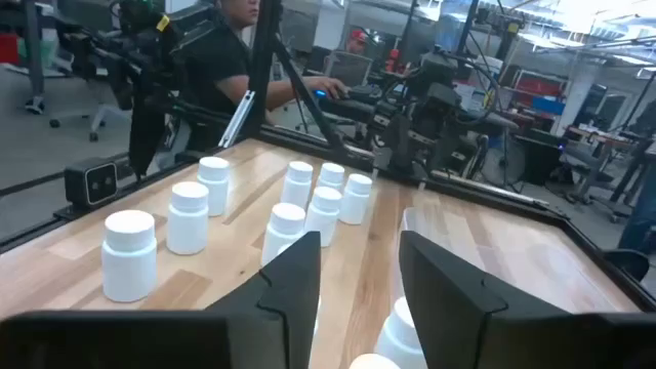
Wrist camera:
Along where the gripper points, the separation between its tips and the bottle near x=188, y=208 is 21.1 centimetres.
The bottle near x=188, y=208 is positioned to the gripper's left.
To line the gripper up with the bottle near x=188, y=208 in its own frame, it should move 15.2 centimetres to the left and 8.2 centimetres down.
